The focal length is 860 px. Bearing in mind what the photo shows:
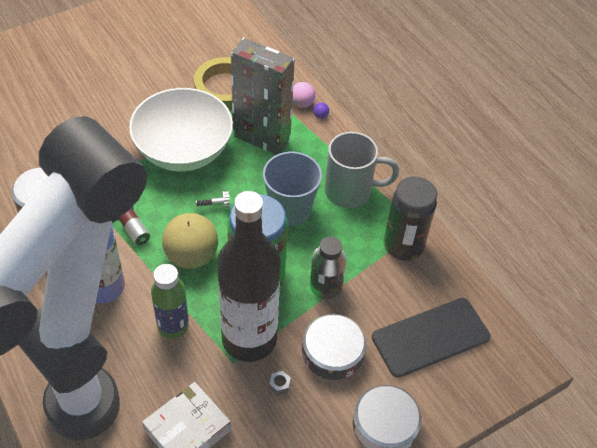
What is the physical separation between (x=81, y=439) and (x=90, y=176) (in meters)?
0.44

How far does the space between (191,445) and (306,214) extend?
1.286 feet

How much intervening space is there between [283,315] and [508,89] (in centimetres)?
140.1

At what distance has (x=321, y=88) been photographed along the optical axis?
4.835ft

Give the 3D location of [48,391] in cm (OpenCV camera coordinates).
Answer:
(-31.6, 21.1, 108.3)

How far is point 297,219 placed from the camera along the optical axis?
1.28m

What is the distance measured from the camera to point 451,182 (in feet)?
7.09

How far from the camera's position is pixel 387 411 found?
3.568 ft

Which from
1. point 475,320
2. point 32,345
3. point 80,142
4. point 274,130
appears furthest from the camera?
point 274,130

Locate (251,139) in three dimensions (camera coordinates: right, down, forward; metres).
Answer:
(-0.075, -0.135, 1.380)

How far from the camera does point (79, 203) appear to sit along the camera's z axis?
2.582 feet

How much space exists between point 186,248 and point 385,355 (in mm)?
309

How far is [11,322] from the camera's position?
2.570 ft

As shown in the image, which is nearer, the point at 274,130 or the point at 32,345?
the point at 32,345

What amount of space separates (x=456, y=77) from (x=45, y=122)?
1.32m

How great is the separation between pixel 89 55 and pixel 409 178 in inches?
25.36

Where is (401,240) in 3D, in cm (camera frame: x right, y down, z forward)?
(14.6, 2.3, 122.4)

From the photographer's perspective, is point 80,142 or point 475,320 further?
point 475,320

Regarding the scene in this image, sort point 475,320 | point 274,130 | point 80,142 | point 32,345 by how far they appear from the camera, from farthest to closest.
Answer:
point 274,130
point 475,320
point 32,345
point 80,142

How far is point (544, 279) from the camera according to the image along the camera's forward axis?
78.74 inches

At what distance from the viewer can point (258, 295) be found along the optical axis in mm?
1027

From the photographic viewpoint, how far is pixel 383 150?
7.269 feet
